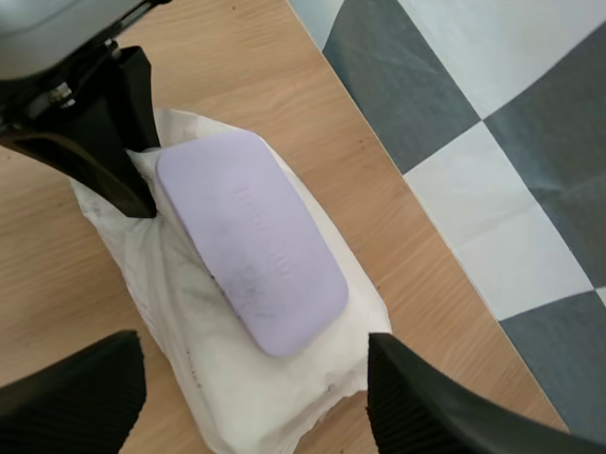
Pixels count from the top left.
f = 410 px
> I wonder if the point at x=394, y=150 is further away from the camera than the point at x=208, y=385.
yes
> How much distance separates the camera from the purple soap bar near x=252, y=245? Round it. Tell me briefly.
20 cm.
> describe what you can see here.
a white, crinkly packet with a pale purple rounded panel on it lies on a light wood-look surface. black gripper parts show at the left and bottom edges, with one touching the packet's end. a grey and white checkered pattern fills the upper right.
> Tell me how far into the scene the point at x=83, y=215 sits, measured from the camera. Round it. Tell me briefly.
Somewhere near 25 cm.
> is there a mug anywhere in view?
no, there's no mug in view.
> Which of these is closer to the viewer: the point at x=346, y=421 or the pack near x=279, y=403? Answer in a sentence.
That would be the pack near x=279, y=403.
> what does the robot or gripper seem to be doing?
it seems to be handling the white packet by one end, maybe to pick it up or move it.
